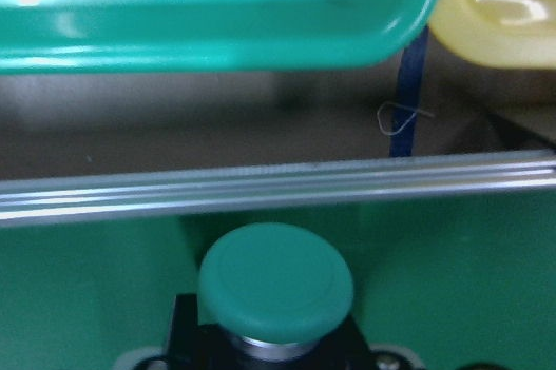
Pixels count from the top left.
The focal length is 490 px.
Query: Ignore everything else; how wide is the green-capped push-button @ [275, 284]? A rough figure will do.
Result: 4 cm
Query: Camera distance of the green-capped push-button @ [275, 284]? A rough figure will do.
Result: 14 cm
